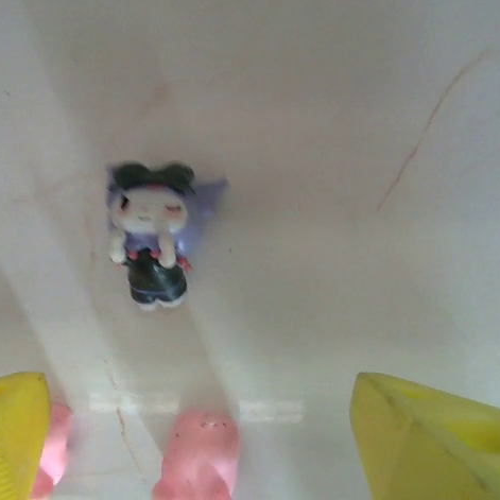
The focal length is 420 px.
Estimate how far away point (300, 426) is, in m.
0.181
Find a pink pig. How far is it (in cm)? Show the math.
Position in the image: (203, 451)
Opposite edges: (165, 453), (236, 462)
Size in the image = sqrt((236 - 165)^2 + (462 - 453)^2) = 72 px
True size: about 3.0 cm
Distance from the camera = focal length * true size / size in the image = 420 * 3.0 / 72 = 17.5 cm
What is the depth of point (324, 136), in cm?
17.0
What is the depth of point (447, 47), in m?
0.162
